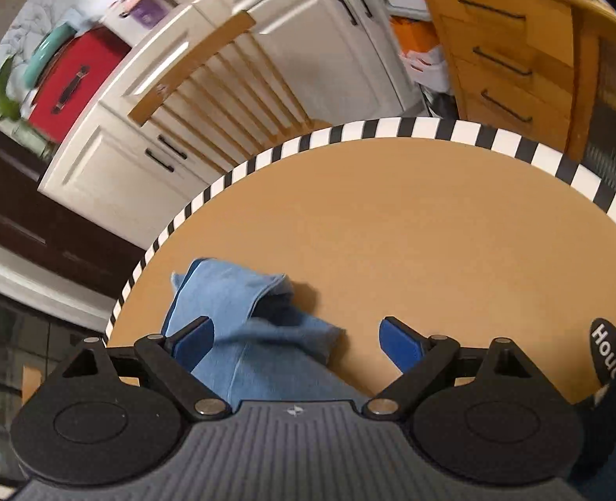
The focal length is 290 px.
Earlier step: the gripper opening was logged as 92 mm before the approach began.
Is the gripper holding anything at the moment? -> No, its two fingers are open and nothing is gripped between them.
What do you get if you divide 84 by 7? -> Twelve
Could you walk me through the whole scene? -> A gripper with two dark fingers and blue pads is open above a tan table with a black-and-white checkered edge, where a crumpled blue cloth lies. Beyond the table are a wooden spindle-back chair, white cabinets with dark handles and a wooden unit with drawers. Something dark with white lettering shows at the right edge.
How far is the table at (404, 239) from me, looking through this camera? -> 236 millimetres
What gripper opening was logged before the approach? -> The gripper opening was logged as 92 mm.
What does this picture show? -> It shows an open gripper above a table with a checkered rim and a crumpled blue cloth on it, with a wooden chair and cabinets behind.
